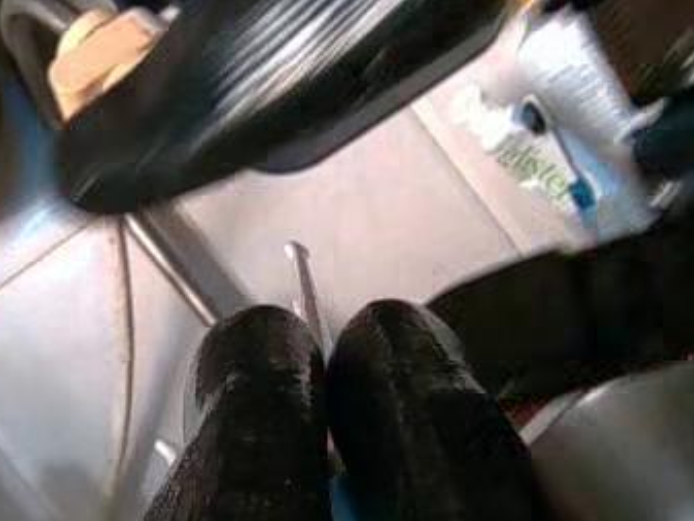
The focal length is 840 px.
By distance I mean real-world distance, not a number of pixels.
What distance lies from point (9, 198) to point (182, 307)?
5.36 inches

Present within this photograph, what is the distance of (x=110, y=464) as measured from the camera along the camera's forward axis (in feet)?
1.753

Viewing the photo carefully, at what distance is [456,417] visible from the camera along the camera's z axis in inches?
2.82

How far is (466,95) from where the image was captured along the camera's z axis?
0.645 m

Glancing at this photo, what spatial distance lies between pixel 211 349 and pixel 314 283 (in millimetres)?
498

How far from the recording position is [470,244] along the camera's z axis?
24.82 inches

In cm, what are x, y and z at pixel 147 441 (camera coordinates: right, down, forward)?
(-13.4, 12.1, 54.3)

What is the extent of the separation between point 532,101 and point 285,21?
0.435 metres

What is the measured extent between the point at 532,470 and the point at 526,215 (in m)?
0.591

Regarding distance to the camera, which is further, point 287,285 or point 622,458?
point 287,285

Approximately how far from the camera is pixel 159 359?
1.812 feet

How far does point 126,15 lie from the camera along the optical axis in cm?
38.0

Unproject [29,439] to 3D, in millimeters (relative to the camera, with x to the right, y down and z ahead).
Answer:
(-208, 117, 524)

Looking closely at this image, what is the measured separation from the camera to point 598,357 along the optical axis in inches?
5.55

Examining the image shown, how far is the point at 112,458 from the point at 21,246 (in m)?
0.154

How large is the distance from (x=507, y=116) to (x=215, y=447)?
1.604 ft

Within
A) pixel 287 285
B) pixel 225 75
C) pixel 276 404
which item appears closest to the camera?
pixel 276 404

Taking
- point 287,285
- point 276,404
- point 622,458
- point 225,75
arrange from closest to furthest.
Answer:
point 276,404 < point 225,75 < point 622,458 < point 287,285

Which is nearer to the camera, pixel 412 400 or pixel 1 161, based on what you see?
pixel 412 400

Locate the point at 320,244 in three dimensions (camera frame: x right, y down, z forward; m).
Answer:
(-0.021, -0.011, 0.595)

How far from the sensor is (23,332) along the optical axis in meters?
0.533

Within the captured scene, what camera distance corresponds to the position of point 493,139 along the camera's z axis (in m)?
0.549

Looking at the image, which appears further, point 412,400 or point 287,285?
point 287,285
